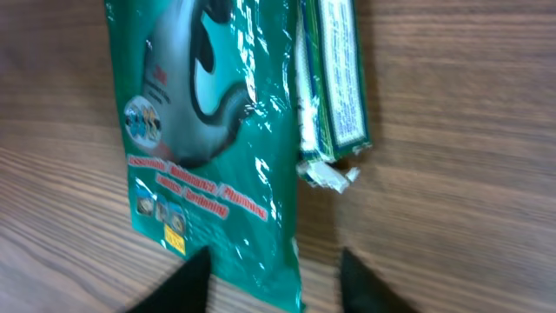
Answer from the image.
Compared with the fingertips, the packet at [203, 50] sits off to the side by 0.030 m to the left.
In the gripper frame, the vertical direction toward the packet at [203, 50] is up.
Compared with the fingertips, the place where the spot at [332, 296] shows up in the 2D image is lower.
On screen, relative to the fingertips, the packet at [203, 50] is higher.
